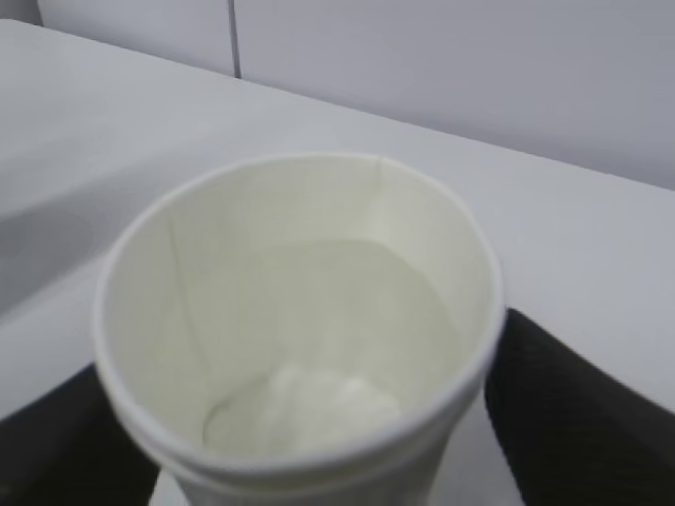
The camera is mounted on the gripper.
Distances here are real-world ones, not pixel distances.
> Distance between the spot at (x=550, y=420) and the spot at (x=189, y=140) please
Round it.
~30 centimeters
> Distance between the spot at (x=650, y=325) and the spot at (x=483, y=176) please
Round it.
~12 centimeters
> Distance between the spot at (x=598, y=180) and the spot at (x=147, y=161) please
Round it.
~26 centimeters
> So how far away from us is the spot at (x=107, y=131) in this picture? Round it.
~36 centimeters
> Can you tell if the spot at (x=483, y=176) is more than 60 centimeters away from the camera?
no
